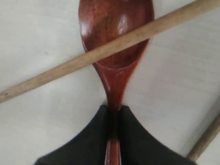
From where the picture was taken, the wooden spoon @ column 115, row 31 is about 9.5 cm away.
From where the picture was taken, the point at column 172, row 142 is about 13.0 cm away.
From where the picture was taken, the point at column 208, row 88 is about 11.1 cm away.
From where the picture was taken, the point at column 42, row 98 is about 12.4 cm away.
From where the picture was taken, the point at column 61, row 11 is about 9.9 cm away.
From where the picture was taken, the point at column 19, row 61 is about 11.4 cm away.
The distance from the camera to the point at column 205, row 122 is 12.1 cm.
Looking through the camera, the point at column 106, row 91 is about 11.0 cm away.
